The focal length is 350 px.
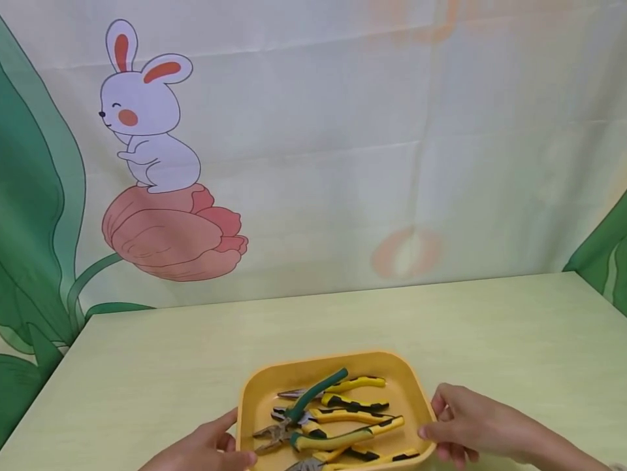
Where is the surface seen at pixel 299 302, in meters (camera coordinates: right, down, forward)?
(-0.032, 0.165, 0.778)

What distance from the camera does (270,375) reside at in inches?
19.96

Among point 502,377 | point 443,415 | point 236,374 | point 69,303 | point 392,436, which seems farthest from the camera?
point 69,303

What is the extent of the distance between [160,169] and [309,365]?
392 millimetres

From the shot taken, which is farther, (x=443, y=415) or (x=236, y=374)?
(x=236, y=374)

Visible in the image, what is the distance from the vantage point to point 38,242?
1.934 ft

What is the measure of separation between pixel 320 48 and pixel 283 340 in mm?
541

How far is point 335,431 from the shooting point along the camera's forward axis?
463 mm

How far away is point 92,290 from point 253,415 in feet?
1.383

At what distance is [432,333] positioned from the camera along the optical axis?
25.21 inches

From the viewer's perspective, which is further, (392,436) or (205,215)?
(205,215)

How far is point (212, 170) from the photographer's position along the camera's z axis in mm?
529

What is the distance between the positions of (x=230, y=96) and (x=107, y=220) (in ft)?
1.007

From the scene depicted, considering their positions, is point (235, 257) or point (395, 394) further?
point (235, 257)

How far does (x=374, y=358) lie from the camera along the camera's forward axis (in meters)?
0.519

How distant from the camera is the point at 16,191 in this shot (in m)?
0.531

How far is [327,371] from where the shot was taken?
0.533 metres

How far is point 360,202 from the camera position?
593 millimetres

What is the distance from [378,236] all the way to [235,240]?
0.851 ft

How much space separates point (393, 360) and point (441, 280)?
0.978 ft

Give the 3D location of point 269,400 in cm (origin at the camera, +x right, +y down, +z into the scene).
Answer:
(-6.5, 26.9, 51.6)

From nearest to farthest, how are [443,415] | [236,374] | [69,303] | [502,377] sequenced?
1. [443,415]
2. [502,377]
3. [236,374]
4. [69,303]

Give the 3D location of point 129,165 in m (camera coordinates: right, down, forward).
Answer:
(-0.268, -0.113, 0.509)
